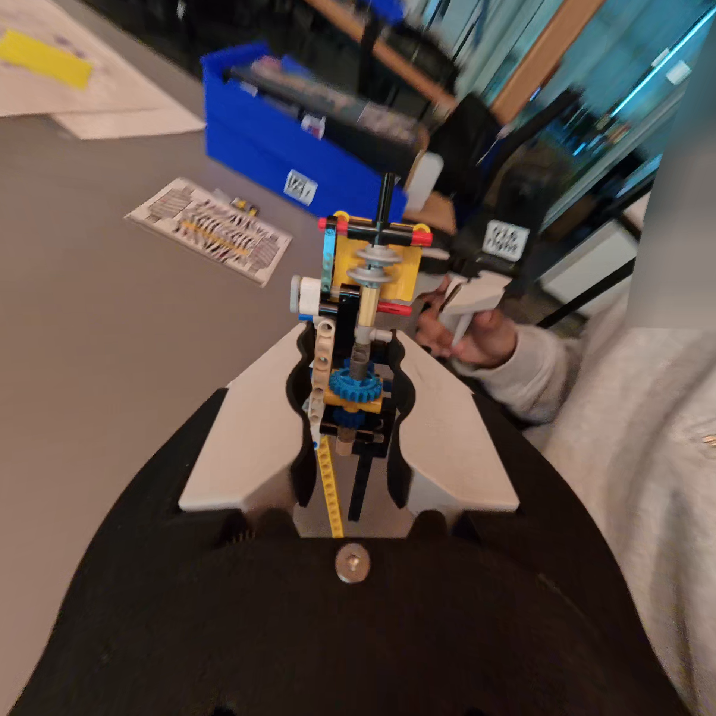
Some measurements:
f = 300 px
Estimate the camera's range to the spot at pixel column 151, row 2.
2.101 m
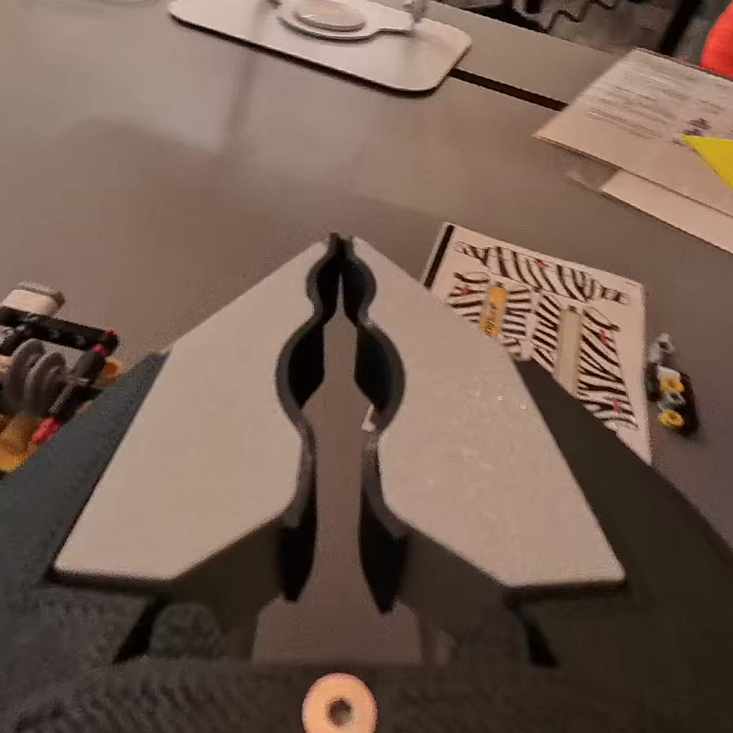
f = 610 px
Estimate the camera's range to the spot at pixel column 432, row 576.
0.076 m
